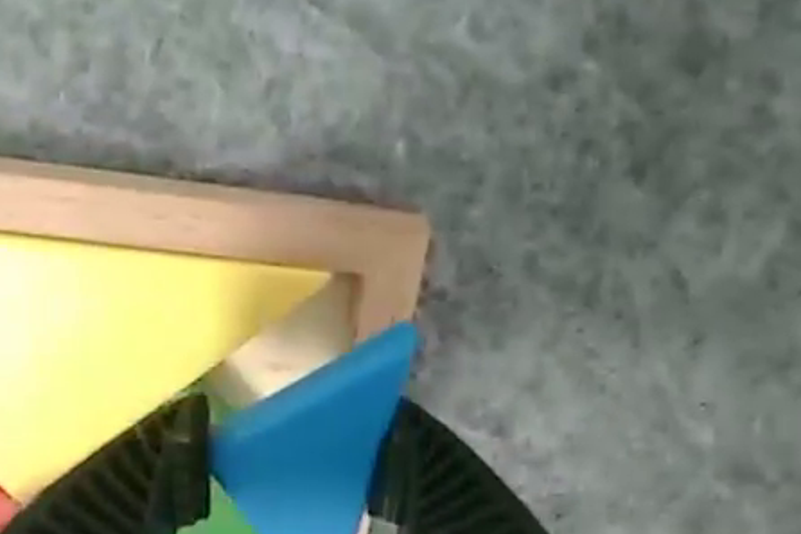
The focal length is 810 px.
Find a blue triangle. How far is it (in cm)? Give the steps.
Location: (308, 459)
Edges: (220, 424), (373, 472)
Span in pixels = √((373 - 220)² + (472 - 424)²) = 160 px
True span ≈ 2.4 cm
Depth = focal length · true span / span in pixels = 810 · 2.4 / 160 = 12.2 cm
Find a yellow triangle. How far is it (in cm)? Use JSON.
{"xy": [31, 331], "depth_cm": 13.3}
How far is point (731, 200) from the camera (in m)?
0.132
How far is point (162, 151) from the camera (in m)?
0.131
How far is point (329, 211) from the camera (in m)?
0.128
